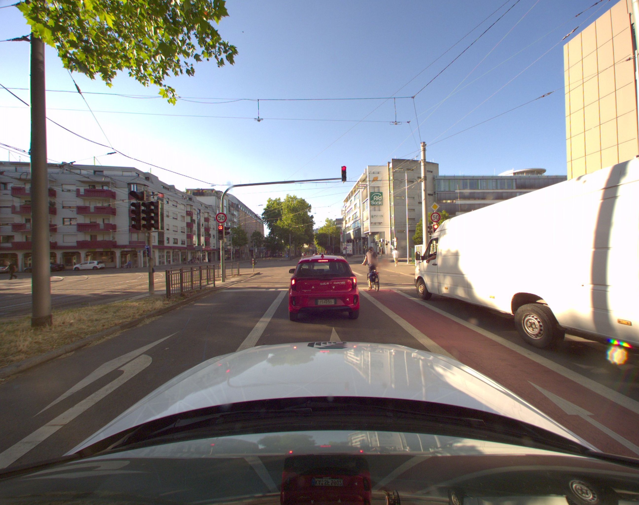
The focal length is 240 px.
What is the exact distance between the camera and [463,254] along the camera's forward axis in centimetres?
568

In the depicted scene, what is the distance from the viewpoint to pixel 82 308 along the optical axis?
7.07 meters

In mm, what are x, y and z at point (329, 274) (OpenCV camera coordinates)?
(132, 514, 5237)

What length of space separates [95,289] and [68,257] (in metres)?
44.5

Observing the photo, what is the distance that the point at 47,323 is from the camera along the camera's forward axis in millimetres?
4533

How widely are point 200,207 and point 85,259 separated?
30.8 m

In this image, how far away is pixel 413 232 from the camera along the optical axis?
2463 inches

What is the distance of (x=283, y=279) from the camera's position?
44.9 feet

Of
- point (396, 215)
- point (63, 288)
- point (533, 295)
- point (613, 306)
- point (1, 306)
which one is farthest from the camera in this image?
point (396, 215)

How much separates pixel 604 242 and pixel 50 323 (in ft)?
29.1

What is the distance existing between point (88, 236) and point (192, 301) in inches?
1882

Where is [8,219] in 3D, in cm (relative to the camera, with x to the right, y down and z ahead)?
(-5002, -502, 3784)

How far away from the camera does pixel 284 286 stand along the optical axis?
1111 cm

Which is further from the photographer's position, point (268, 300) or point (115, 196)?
point (115, 196)

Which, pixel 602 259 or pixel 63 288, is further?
pixel 63 288

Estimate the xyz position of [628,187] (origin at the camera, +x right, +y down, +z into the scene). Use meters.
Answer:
(3.53, -0.73, 2.77)

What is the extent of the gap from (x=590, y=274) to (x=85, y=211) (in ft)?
181

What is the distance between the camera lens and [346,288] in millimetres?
5270

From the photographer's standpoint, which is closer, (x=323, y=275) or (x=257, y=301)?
(x=323, y=275)

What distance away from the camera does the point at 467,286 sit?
217 inches

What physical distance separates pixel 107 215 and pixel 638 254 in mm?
54428

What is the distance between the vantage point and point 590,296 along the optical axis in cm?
304

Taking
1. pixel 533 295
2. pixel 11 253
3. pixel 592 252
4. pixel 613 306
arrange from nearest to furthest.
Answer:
pixel 613 306
pixel 592 252
pixel 533 295
pixel 11 253
